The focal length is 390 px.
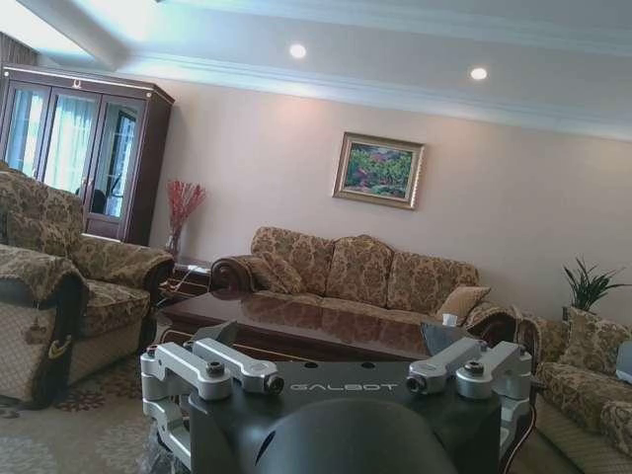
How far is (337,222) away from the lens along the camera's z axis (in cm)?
375.6

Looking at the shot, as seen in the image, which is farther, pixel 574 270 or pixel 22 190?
pixel 574 270

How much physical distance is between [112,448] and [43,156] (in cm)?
319.4

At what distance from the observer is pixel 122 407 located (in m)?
1.797

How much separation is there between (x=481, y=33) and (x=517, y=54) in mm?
420

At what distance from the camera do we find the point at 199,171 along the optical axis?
3901mm

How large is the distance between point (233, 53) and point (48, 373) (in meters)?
3.080

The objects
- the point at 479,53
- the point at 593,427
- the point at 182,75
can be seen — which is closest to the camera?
the point at 593,427

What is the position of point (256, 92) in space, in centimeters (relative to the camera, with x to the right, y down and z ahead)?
(-55.3, -147.5, 384.7)

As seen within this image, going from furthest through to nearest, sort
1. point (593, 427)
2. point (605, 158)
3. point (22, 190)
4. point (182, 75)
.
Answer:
point (182, 75), point (605, 158), point (22, 190), point (593, 427)

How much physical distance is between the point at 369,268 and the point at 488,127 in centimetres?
174.9

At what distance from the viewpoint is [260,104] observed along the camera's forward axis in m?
3.840

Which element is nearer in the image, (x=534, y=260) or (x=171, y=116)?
(x=534, y=260)

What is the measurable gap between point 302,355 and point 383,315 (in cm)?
140.0

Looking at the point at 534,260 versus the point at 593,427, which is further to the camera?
the point at 534,260

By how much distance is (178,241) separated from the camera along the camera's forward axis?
3.807 metres

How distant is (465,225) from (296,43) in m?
2.224

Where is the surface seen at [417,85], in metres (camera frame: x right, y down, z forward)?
(0.986, -1.446, 3.595)

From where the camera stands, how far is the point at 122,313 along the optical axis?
2.036m

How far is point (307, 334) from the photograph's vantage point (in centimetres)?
173.8

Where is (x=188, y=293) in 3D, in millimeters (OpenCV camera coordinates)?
(-927, 405, 2896)

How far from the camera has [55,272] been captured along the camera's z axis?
1553 mm

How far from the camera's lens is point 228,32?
3262 millimetres
